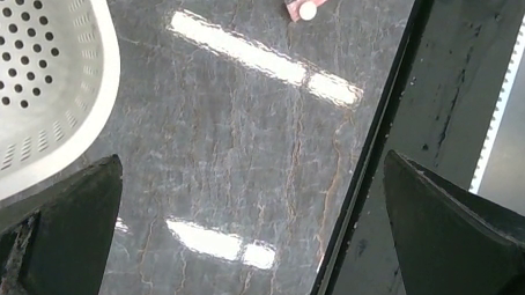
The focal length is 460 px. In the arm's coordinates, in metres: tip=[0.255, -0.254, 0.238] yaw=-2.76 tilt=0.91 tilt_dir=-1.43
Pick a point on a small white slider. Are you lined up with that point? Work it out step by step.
Small white slider: at (308, 9)
Spot straight below the gripper: (171, 130)
Gap right in the image ~ 0.120 m
Gap up in the image ~ 0.105 m
Image right, in the arm's axes = (cos(yaw), sin(yaw)) = (cos(-2.76), sin(-2.76)) = (-0.928, -0.372)
Image up, in the arm's axes = (-sin(yaw), cos(yaw)) = (0.372, -0.928)
Move = gap right * image right + gap up * image up = 0.120 * (-0.928, -0.372) + 0.105 * (0.372, -0.928) = (-0.072, -0.142) m
Goal = tip + move = (0.255, -0.254) + (-0.072, -0.142) = (0.183, -0.396) m
Length of the move = sqrt((-0.072)**2 + (-0.142)**2) = 0.159 m
Lined up (within 0.02 m)? 0.159 >= 0.02, so no
